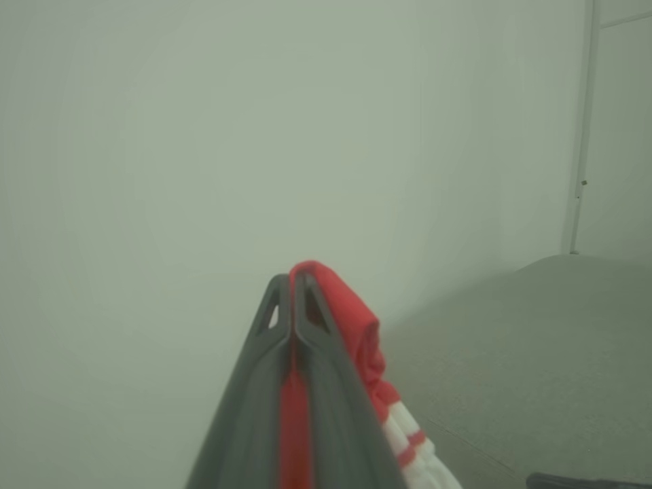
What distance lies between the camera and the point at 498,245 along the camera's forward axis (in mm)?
1252

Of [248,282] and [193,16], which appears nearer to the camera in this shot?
[193,16]

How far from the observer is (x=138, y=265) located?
0.48 m

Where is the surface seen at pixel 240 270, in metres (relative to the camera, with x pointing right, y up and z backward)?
(-0.154, -0.047, -0.593)

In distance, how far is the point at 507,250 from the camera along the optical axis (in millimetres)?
1309

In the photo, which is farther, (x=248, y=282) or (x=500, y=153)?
(x=500, y=153)

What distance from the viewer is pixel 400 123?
774 millimetres

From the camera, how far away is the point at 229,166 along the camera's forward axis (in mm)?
543

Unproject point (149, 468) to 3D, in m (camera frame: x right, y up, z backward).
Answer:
(-0.313, -0.402, -0.538)

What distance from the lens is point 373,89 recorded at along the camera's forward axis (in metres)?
0.70

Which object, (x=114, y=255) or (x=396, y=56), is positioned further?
(x=396, y=56)

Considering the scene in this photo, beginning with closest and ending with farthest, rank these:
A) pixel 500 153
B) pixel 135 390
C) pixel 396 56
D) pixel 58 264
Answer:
pixel 58 264, pixel 135 390, pixel 396 56, pixel 500 153

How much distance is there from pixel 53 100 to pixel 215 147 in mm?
216

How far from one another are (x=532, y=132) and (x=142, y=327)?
1370mm

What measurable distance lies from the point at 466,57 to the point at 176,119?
29.92 inches

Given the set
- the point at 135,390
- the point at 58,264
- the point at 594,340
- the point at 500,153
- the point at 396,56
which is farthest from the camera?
the point at 500,153

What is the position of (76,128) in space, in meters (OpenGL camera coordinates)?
(-0.321, 0.151, -0.400)

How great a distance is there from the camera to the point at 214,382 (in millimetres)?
596

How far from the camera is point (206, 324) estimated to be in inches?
22.29

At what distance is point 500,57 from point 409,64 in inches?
16.40

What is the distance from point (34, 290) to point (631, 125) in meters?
1.66

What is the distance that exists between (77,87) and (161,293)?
0.31m

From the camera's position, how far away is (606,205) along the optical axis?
4.125ft
